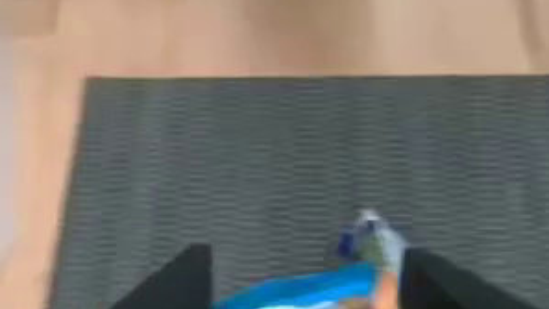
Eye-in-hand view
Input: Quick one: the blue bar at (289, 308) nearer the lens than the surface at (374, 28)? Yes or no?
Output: yes
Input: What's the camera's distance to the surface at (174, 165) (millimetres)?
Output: 394 millimetres
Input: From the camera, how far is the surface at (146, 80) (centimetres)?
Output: 42.5 centimetres
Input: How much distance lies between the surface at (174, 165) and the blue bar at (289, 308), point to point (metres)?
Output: 0.133 metres
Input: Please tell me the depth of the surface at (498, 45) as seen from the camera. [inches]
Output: 16.5 inches
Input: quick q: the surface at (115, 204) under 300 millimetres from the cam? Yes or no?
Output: no
